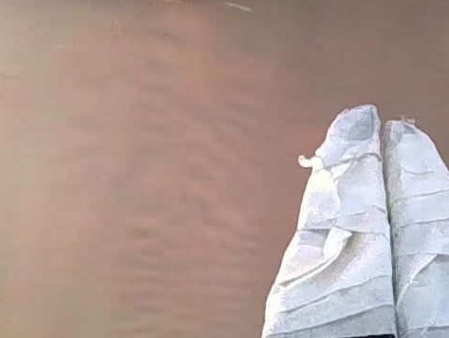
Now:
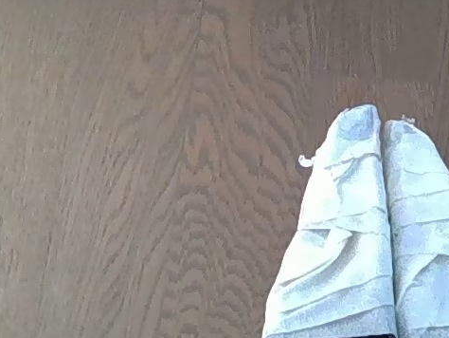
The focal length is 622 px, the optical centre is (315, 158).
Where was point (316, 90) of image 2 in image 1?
[277, 136]
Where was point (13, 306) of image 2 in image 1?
out of view
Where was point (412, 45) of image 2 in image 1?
[387, 92]
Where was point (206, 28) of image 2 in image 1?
[159, 55]
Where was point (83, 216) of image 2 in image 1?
[32, 250]
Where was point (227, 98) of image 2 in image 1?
[181, 137]
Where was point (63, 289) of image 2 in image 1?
[15, 319]
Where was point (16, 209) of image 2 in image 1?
out of view
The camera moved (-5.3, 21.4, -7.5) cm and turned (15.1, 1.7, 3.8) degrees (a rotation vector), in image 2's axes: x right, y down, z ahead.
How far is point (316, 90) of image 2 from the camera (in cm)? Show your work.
Match in image 1: (277, 136)
Lens distortion: small
Without the rotation = (277, 136) rotated by (-15.1, -1.7, -3.8) degrees = (261, 306)
Parallax in y = 306 - 90 = 216 px
Pixels from centre = 306 - 158 = 148 px
Depth = (focal length × move down - pixels from centre × move ahead) / parallax = (622 × 21.4 - 148 × (-7.5)) / 216 = (13310.8 - (-1110)) / 216 = 14420.8 / 216 = 66.8 cm
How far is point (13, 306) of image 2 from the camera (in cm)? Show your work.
Match in image 1: out of view, so can't triangulate
Estimated depth ≈ 64.5 cm
